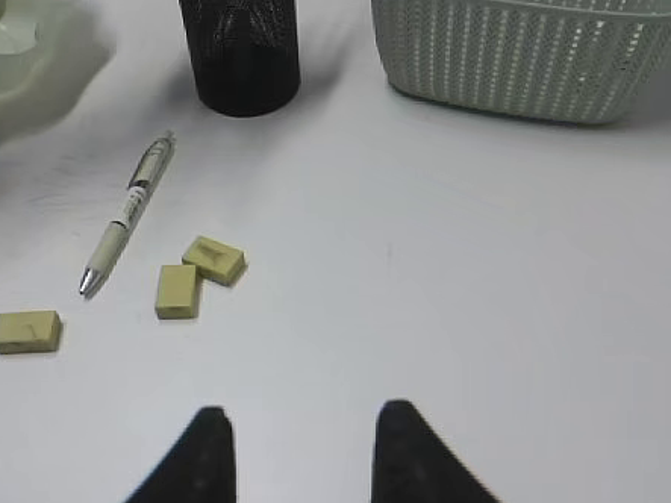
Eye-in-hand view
Q: Measure the width of the eraser at (177, 291) from the image. Roughly is fine. Use a full sentence.
A: A gripper closing on the eraser at (177, 291) needs an opening of about 2 centimetres.
Q: Quick one: the eraser at (177, 291) or the pen holder at (238, 43), which is farther out from the camera? Use a full sentence.
A: Of the pen holder at (238, 43) and the eraser at (177, 291), the more remote from the camera is the pen holder.
Q: What's the camera depth reading for the basket at (523, 43)? Roughly is fine. Use a full sentence.
A: The range from the camera to the basket at (523, 43) is 44 centimetres.
